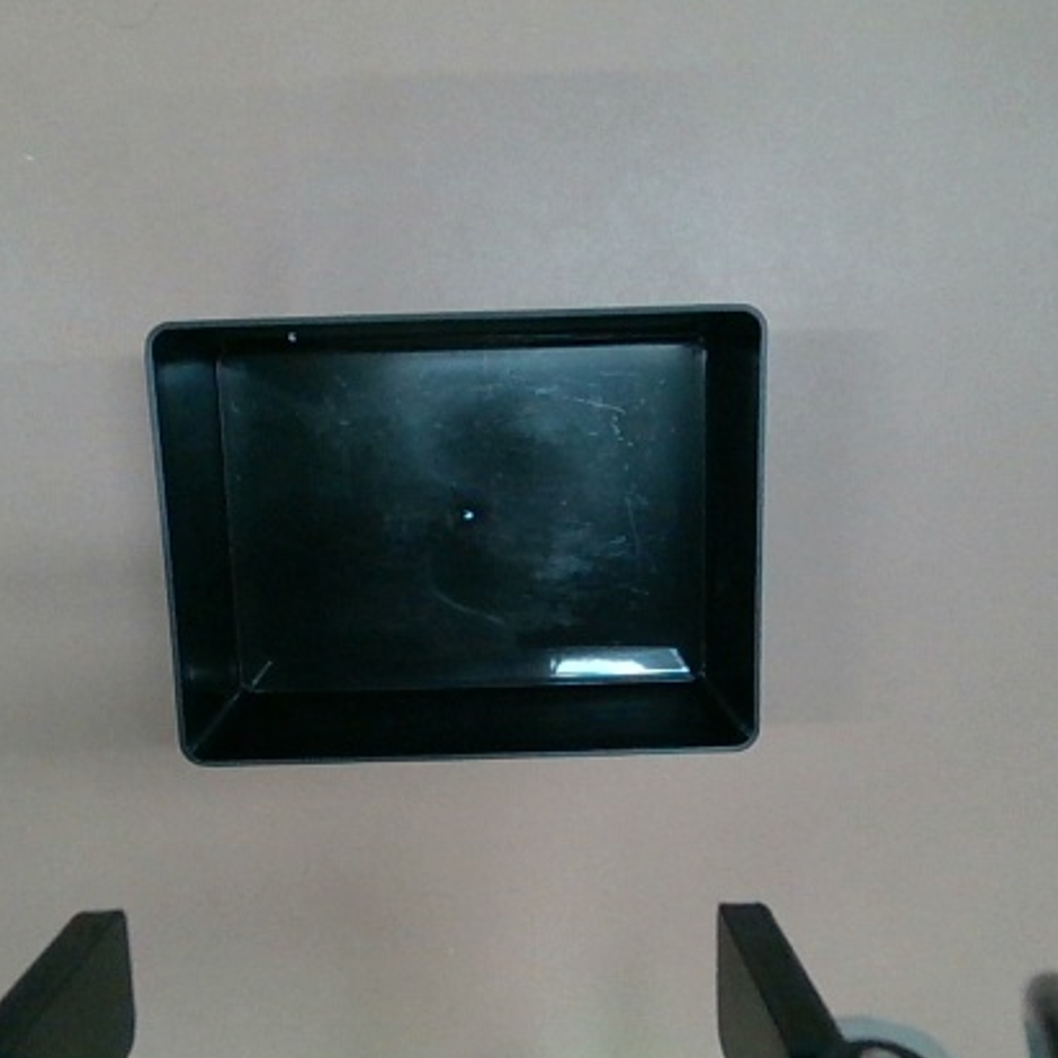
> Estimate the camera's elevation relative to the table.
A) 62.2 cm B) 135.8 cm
A
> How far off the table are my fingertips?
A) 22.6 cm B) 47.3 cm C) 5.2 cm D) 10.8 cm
B
